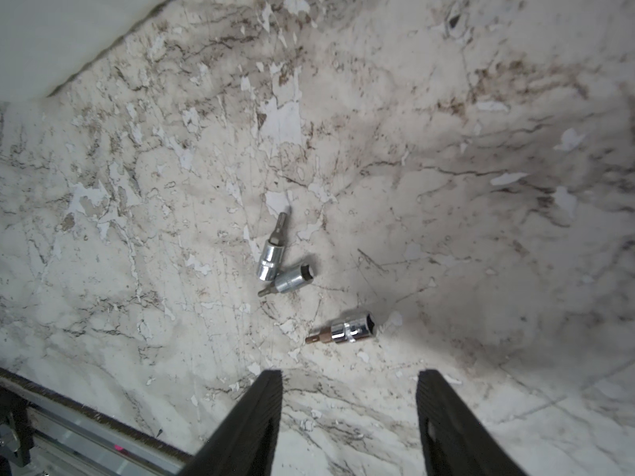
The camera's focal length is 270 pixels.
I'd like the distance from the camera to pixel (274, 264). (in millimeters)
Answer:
136 mm from the camera.
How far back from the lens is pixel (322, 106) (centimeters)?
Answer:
Roughly 11.9 cm.
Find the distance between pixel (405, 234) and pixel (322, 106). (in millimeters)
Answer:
They're about 65 mm apart.
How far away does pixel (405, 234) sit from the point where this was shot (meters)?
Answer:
Pixel (405, 234) sits about 0.114 m away.
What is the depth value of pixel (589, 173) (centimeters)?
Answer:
Approximately 8.4 cm.
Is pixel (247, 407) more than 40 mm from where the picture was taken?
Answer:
yes
